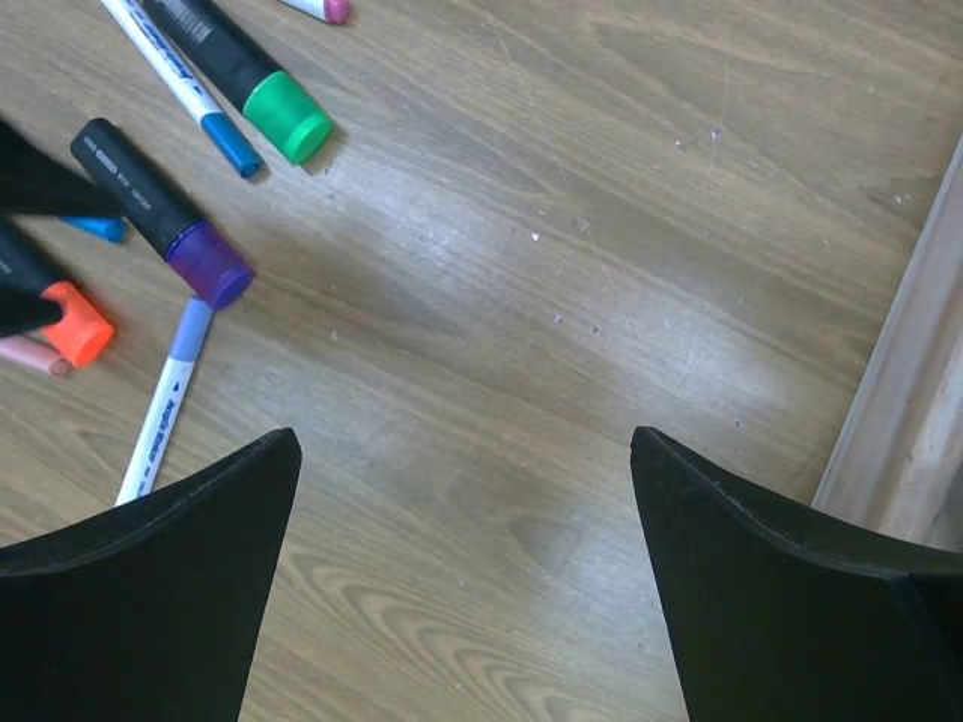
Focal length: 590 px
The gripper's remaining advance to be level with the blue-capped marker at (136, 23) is 21 cm.
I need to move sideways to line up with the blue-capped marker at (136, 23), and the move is 15 cm to the left.
